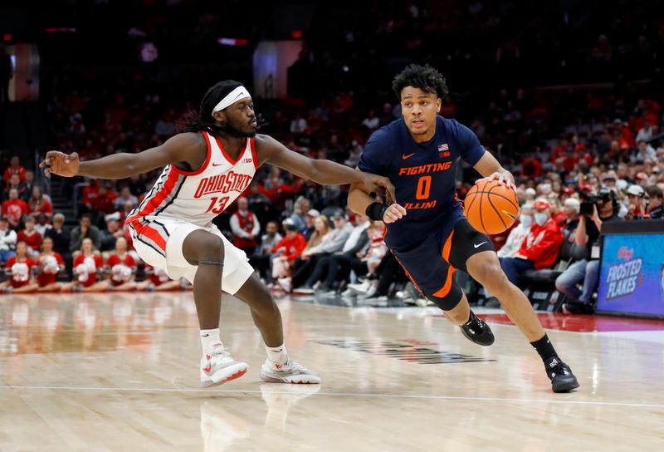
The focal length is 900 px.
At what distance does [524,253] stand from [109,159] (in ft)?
26.3

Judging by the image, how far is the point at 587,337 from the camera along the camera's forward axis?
27.2 feet

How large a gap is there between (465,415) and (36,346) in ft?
14.2

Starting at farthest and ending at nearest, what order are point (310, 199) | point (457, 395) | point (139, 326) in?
point (310, 199), point (139, 326), point (457, 395)

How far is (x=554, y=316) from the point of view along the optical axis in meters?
10.8

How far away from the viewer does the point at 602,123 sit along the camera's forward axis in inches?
854

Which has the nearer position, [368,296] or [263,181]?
[368,296]

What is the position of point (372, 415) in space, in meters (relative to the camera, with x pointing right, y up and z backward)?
(0.20, -0.92, -4.35)

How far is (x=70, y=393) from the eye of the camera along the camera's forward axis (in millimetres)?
5008

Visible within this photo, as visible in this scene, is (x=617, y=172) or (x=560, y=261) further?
(x=617, y=172)

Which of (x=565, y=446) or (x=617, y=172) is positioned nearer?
(x=565, y=446)

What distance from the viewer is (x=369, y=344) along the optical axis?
778 cm

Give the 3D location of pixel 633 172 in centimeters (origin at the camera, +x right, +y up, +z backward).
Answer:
(495, 88, -1472)

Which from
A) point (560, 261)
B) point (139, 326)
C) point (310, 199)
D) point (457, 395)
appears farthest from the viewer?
point (310, 199)

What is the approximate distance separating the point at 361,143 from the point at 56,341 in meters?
17.0

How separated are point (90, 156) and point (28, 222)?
317 inches

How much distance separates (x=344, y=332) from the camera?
29.2 ft

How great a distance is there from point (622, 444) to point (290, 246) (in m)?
13.2

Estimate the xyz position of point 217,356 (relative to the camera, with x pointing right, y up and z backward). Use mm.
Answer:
(-628, -714, -4938)

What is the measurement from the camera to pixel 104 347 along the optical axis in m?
7.41

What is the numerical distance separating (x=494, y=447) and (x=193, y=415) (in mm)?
1511

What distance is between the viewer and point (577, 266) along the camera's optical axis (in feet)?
36.6

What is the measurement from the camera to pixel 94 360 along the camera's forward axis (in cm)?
655
